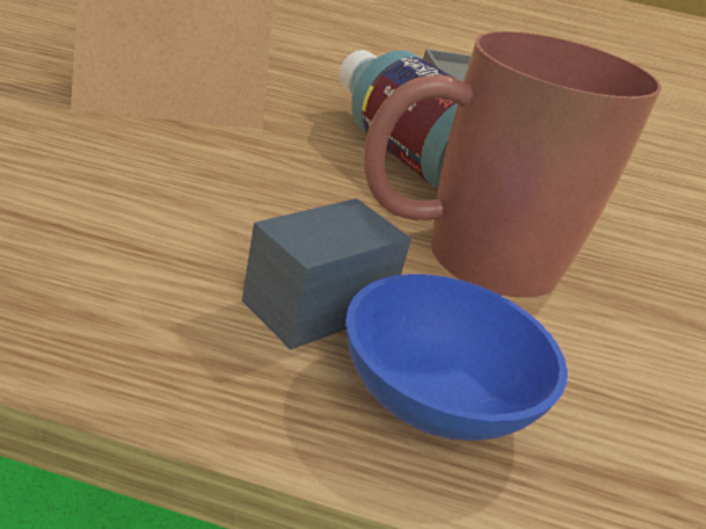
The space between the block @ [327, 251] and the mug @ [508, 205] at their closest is 20 mm.
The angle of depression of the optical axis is 32°.
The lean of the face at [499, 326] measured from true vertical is 24°.
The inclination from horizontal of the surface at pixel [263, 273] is 90°.
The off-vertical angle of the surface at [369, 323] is 29°.
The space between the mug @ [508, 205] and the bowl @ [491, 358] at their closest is 41 mm.
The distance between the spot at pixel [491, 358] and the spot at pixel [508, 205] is 72 mm.
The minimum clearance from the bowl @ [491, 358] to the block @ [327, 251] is 6 mm.
